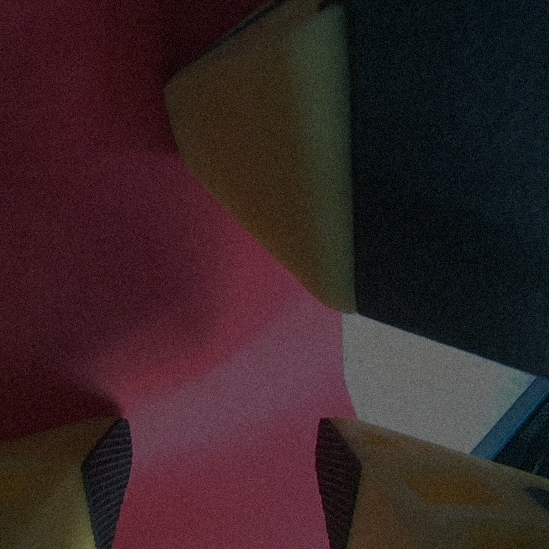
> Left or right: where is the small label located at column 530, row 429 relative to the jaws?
right
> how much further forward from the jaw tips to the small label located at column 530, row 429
approx. 0.178 metres
